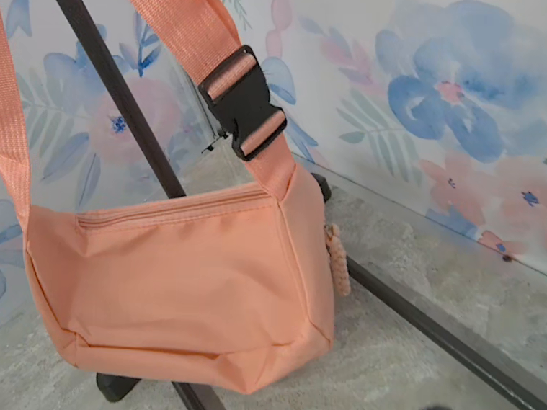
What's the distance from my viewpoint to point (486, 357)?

41.3cm

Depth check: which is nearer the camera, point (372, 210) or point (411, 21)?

point (411, 21)

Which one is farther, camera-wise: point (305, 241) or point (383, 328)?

point (383, 328)

